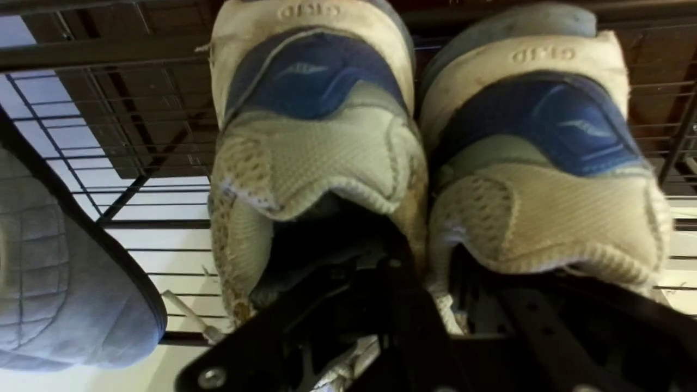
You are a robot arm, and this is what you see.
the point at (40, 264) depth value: 25.5 centimetres
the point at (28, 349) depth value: 28.1 centimetres
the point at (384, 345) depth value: 10.8 centimetres
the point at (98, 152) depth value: 65.9 centimetres
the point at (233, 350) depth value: 9.0 centimetres
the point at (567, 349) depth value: 8.2 centimetres
